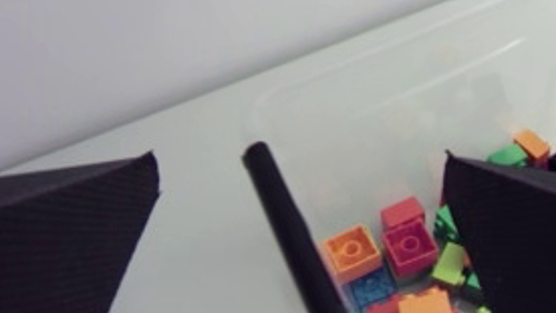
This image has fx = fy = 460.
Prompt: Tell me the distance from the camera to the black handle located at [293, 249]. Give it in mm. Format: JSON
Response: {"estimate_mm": 194}

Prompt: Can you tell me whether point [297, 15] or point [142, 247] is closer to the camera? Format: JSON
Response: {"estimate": "point [142, 247]"}

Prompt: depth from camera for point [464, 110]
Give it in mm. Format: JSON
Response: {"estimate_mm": 322}

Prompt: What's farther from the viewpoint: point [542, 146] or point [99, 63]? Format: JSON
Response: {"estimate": "point [99, 63]"}

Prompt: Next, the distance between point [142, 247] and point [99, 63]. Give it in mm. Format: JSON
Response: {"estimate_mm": 214}

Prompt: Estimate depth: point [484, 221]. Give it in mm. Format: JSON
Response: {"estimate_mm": 87}

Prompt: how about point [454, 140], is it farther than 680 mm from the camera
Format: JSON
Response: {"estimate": false}

